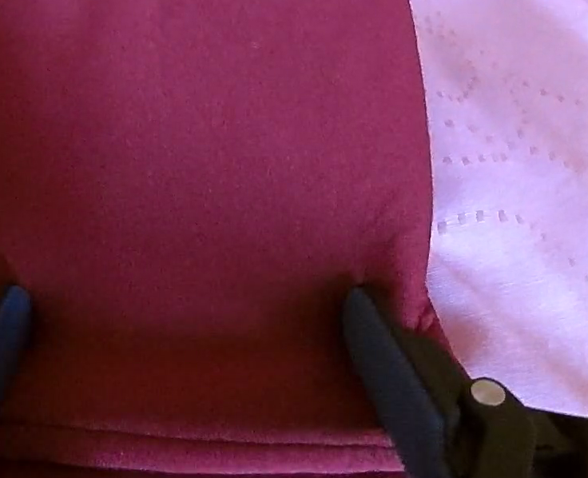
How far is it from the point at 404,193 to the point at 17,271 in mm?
93

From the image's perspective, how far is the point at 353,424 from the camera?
9.7cm

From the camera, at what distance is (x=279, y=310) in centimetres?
10.9

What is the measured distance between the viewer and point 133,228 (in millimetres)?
105

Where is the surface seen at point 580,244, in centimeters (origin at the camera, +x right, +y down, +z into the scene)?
(9.8, 0.5, 14.6)

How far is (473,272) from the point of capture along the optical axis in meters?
0.13

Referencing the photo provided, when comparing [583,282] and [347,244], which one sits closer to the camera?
[347,244]

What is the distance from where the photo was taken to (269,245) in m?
0.11

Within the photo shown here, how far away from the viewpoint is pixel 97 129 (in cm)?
10.7

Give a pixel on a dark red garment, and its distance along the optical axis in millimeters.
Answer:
(105, 113), 107 millimeters

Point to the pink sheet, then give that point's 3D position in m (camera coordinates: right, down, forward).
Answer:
[585,153], at (0.120, -0.028, 0.173)

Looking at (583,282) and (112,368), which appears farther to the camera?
(583,282)

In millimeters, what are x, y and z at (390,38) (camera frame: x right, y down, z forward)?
(28, -53, 127)

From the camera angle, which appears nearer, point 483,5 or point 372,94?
point 372,94

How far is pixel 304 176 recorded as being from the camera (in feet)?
0.37

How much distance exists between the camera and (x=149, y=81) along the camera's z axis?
0.11m

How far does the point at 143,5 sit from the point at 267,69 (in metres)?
0.04

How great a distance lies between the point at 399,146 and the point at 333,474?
7.7 centimetres

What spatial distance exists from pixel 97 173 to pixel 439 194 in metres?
0.10
